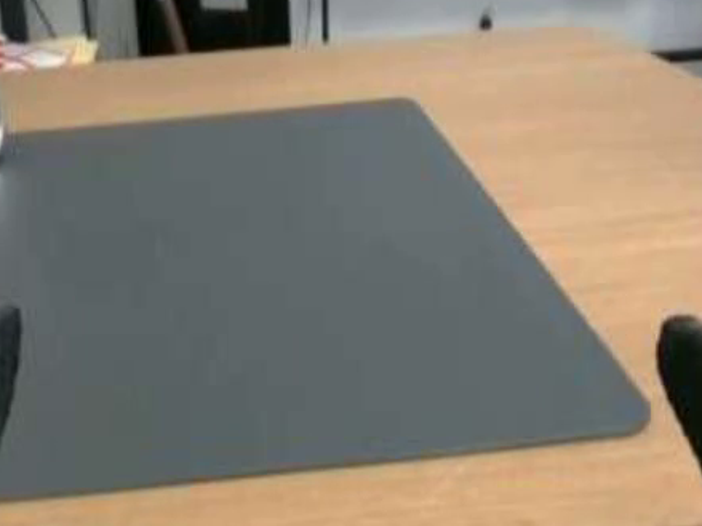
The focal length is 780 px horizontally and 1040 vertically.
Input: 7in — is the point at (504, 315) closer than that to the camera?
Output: No.
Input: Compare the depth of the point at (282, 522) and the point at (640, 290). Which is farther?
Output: The point at (640, 290).
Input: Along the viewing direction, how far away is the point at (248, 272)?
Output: 14.2in.
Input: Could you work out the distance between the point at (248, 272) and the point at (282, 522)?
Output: 5.9in.
